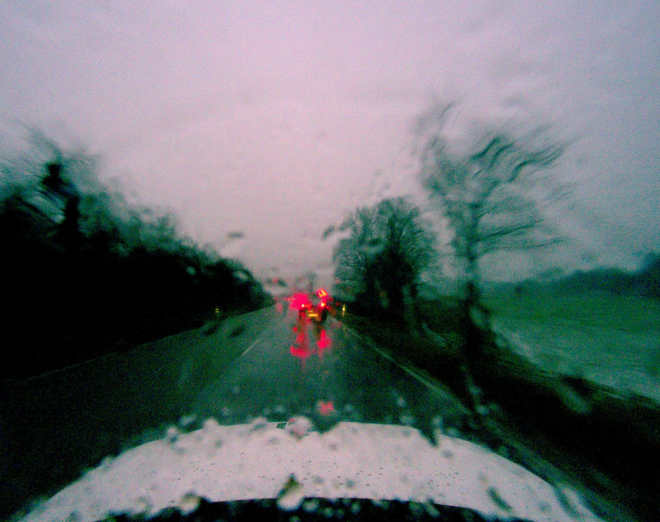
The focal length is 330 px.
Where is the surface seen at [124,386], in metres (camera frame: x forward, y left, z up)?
(5.48, 3.72, -2.23)

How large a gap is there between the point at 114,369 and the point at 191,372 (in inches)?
68.1

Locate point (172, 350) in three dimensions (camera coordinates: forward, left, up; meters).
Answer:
(9.53, 4.84, -2.68)

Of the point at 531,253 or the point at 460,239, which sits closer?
the point at 531,253

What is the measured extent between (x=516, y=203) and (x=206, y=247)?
35.6m

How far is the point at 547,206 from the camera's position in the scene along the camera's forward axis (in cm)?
1245

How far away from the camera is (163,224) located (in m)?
23.7

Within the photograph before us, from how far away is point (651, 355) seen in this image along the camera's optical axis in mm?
22099

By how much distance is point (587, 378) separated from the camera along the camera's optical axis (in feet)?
55.6

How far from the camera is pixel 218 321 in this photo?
21142 mm

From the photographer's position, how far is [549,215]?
1222 cm

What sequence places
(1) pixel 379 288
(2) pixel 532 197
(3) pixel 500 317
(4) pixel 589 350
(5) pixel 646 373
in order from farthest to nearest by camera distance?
(1) pixel 379 288, (4) pixel 589 350, (5) pixel 646 373, (3) pixel 500 317, (2) pixel 532 197

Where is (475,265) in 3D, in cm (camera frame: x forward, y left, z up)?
(1180, -483, -20)

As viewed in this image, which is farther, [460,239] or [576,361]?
[576,361]

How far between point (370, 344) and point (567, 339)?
27.6 meters

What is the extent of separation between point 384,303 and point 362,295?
3.59 metres

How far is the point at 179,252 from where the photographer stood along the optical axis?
28.9m

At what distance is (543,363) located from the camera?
20822 mm

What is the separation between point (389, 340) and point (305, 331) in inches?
329

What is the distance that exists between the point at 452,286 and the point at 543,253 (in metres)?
3.46

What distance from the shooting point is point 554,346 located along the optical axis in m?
26.8

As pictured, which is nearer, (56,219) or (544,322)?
(56,219)

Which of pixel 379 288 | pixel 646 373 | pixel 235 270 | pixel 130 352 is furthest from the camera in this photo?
pixel 235 270
